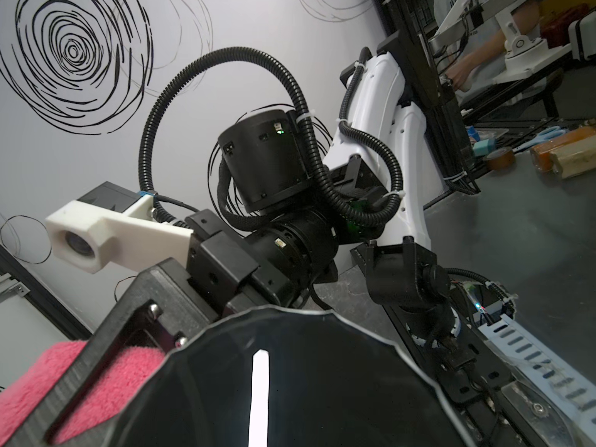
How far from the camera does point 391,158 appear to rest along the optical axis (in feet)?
0.79

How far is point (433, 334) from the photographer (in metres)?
0.33

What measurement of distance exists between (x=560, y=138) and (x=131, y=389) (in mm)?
725

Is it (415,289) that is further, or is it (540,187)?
(540,187)

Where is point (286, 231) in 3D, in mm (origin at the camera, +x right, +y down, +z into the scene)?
(-8, 6, 180)

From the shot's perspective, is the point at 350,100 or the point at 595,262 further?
the point at 595,262

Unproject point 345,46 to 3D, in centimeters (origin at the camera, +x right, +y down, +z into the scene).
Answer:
(9.7, -34.3, 54.0)

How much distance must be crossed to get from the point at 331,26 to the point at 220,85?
25.4 centimetres

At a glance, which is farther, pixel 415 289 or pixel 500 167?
pixel 500 167

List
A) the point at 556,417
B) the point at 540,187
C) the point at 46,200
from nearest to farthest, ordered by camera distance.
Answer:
the point at 556,417
the point at 540,187
the point at 46,200

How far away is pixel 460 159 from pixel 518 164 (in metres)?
0.12

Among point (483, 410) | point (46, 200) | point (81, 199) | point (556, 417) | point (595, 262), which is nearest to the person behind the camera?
point (81, 199)

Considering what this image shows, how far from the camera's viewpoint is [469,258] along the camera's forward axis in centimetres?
45.2

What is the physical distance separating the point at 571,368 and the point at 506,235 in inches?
8.91

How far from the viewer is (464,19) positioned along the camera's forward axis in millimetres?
507

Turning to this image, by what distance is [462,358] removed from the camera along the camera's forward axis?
319 millimetres

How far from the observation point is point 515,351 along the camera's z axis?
12.18 inches

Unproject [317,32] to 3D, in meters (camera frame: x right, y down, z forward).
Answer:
(0.039, -0.365, 0.528)

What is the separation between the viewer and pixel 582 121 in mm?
576

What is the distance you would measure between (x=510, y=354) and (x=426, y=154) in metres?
0.43

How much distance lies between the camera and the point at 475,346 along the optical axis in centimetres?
32.9

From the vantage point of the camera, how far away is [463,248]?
47.9cm

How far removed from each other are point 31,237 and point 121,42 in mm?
481
